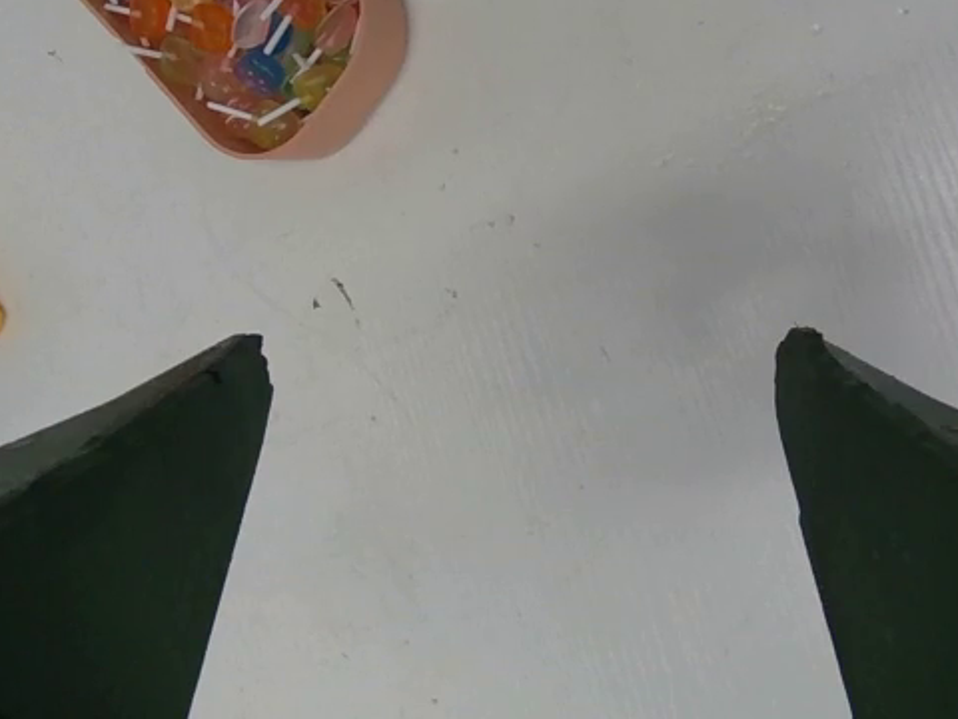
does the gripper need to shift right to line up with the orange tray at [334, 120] no
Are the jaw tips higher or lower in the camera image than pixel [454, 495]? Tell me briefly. The jaw tips are higher in the camera image.
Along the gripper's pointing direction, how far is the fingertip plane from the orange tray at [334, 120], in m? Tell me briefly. 0.191 m more.
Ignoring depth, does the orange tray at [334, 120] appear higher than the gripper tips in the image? Yes.
